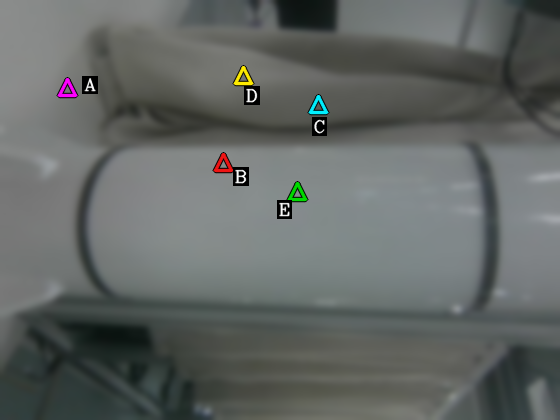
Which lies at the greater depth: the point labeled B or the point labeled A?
The point labeled A
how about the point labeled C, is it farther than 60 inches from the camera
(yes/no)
No
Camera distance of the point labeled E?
10.3 inches
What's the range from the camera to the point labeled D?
23.6 inches
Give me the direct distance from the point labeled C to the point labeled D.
4.7 inches
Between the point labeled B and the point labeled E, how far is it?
2.4 inches
